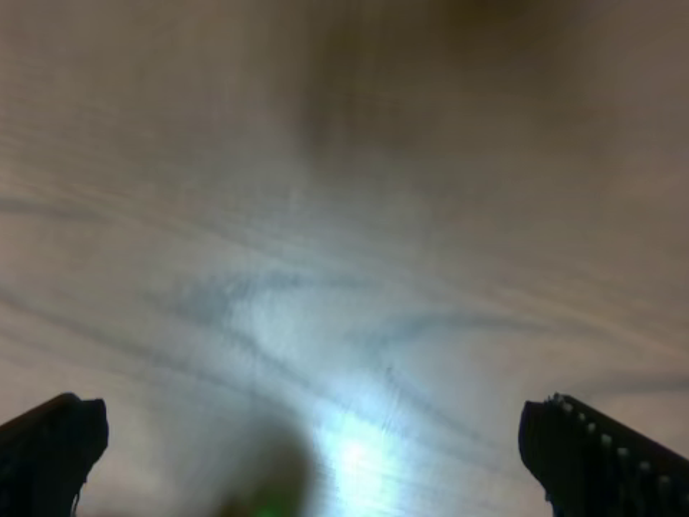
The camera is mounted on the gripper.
[request] What's the 3D distance the spot at pixel <498, 35> to the spot at pixel <98, 342>?
[reply] 26.2 centimetres
[request] how far away is the spot at pixel <451, 431> from the camera in this shot
[reply] 26.0 centimetres
[request] please estimate depth for the spot at pixel <257, 58>
[reply] 22.3 centimetres
[request] Please determine how far apart the spot at pixel <451, 431> and the spot at pixel <541, 260> are.
[reply] 10.4 centimetres
[request] Depth to the spot at pixel <541, 260>, please.
[reply] 23.9 centimetres
[request] Looking at this photo, would you say the spot at pixel <98, 342> is nearer to the camera than the spot at pixel <227, 58>?
[reply] no
